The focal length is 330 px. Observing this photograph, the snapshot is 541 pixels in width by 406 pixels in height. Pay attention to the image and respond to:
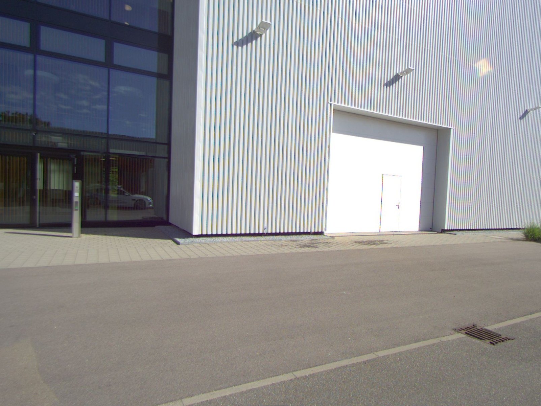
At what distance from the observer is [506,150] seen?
16416 millimetres

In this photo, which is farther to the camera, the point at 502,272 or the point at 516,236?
the point at 516,236

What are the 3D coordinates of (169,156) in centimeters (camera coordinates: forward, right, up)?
(1247, -373, 166)

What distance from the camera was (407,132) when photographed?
14078mm

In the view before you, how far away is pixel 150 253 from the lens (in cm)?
720

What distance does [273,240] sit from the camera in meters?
9.62

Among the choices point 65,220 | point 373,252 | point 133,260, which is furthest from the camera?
point 65,220

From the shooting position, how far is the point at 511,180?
55.0 ft

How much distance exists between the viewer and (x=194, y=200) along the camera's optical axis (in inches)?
370

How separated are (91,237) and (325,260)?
6254mm

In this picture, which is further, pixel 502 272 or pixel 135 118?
pixel 135 118

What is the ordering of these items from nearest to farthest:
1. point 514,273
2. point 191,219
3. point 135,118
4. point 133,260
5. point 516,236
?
point 133,260 < point 514,273 < point 191,219 < point 135,118 < point 516,236

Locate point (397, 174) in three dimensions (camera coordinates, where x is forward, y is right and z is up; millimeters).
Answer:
(13896, 5334, 1142)

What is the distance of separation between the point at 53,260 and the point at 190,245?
114 inches

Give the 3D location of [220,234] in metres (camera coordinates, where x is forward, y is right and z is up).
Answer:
(9.84, -1.46, -0.88)

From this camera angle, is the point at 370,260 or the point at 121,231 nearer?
the point at 370,260

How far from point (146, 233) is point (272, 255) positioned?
4.51 metres

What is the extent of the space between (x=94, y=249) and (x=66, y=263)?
53.1 inches

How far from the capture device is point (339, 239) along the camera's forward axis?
408 inches

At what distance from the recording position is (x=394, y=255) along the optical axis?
27.5 feet

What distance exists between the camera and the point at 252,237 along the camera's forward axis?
9683 millimetres

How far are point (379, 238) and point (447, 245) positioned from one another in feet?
6.73

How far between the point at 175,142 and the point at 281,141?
374 centimetres
